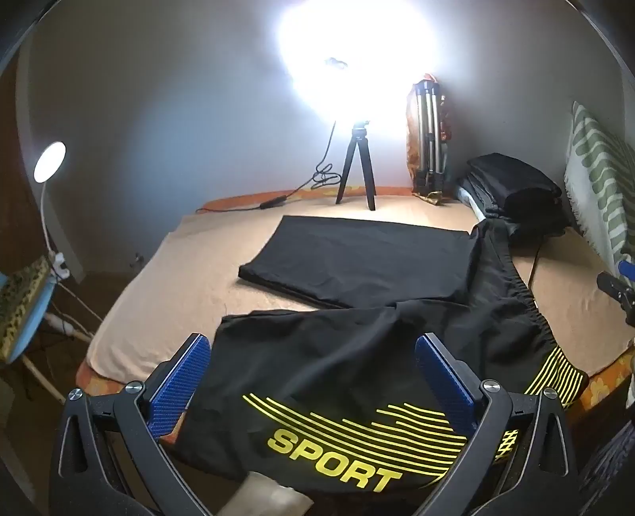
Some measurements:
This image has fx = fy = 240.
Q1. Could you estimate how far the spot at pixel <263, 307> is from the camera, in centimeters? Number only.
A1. 31.7

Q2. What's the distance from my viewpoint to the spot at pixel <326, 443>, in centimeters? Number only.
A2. 17.2

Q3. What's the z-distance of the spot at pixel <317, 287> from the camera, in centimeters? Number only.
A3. 32.5

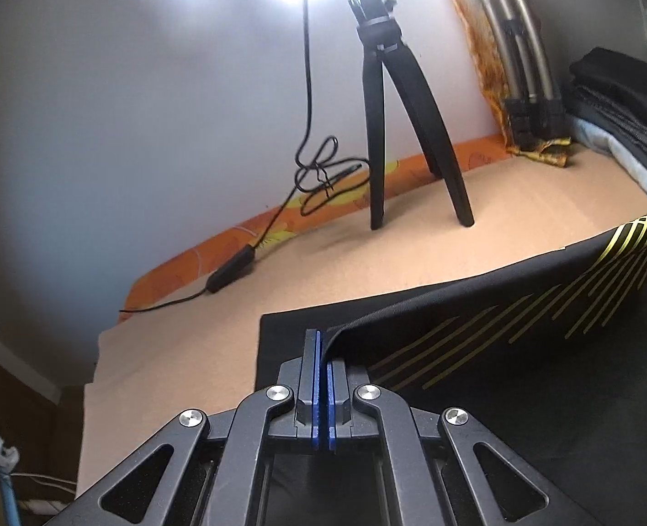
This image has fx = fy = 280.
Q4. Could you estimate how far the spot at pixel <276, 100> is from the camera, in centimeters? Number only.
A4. 26.7

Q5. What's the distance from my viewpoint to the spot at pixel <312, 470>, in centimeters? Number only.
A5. 12.5

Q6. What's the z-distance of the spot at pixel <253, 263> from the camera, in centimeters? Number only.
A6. 29.0

